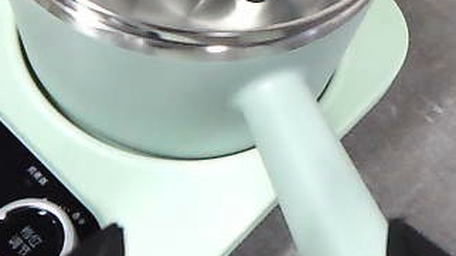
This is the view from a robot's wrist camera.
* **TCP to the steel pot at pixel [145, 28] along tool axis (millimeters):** 88
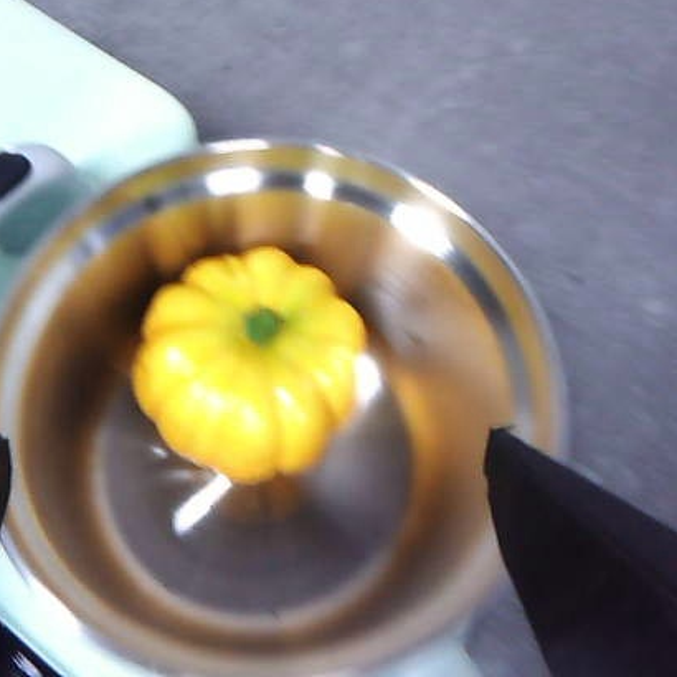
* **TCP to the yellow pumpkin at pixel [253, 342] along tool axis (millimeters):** 113
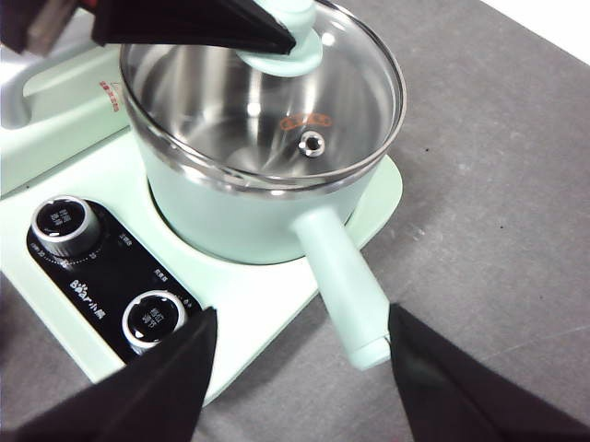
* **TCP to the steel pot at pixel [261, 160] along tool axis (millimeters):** 170
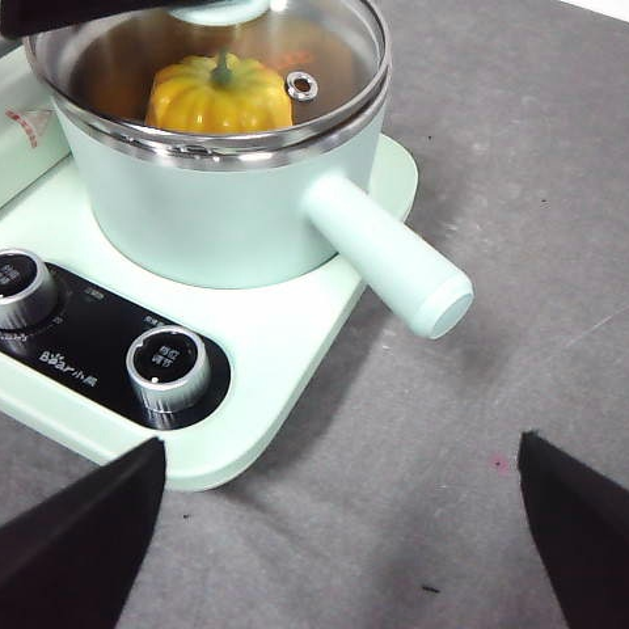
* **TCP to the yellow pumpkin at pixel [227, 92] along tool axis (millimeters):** 229
